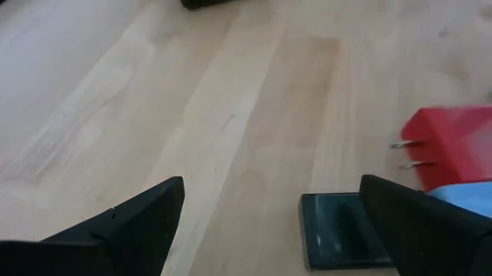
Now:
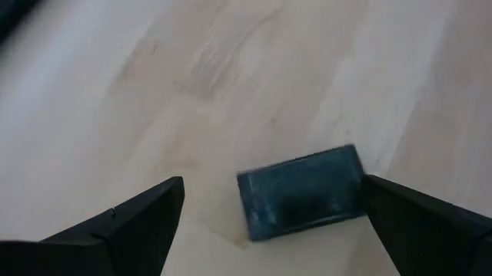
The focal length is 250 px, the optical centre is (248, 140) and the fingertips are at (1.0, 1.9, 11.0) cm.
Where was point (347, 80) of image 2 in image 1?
[177, 146]
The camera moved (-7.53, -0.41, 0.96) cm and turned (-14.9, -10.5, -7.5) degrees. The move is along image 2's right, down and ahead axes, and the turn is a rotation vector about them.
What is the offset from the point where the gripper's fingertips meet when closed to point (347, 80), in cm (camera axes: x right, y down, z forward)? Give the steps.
Same point in image 1: (177, 146)
Lens distortion: small
With the camera's turn undone = (177, 146) rotated by (14.9, 10.5, 7.5) degrees = (227, 74)
Parallax in x = 227 − 347 = -120 px
Pixels from centre = 227 − 248 = -21 px
Depth = (focal length × move right − pixels from centre × move ahead) / parallax = (250 × (-7.53) − (-21) × 0.96) / (-120) = (-1882.5 − (-20.16)) / (-120) = -1862.34 / (-120) = 15.5 cm
Right of the camera = (x − centre x) × depth / focal length = (347 − 248) × 15.5 / 250 = 6.1 cm
Down from the camera = (y − centre y) × depth / focal length = (80 − 140) × 15.5 / 250 = -3.7 cm
From the fingertips = (right, down, depth) − fingertips = (6.1, -3.7, 15.5) − (1.0, 1.9, 11.0) = (5.1, -5.6, 4.5) cm
Between the fingers? no
